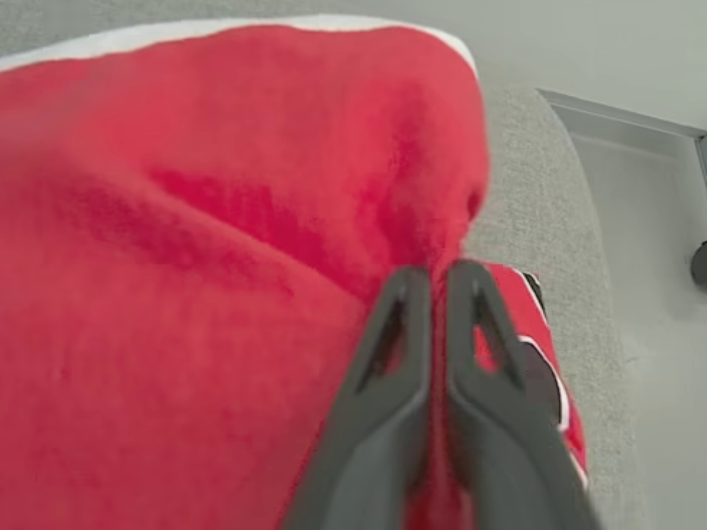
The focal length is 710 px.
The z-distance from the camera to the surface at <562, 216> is 32 centimetres.
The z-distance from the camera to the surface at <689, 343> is 79 centimetres.
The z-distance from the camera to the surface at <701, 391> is 75 centimetres.
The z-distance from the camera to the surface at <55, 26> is 26 centimetres.
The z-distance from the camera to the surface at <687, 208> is 90 centimetres.
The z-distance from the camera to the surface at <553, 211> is 32 centimetres.
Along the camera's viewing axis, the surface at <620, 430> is 27 centimetres out.
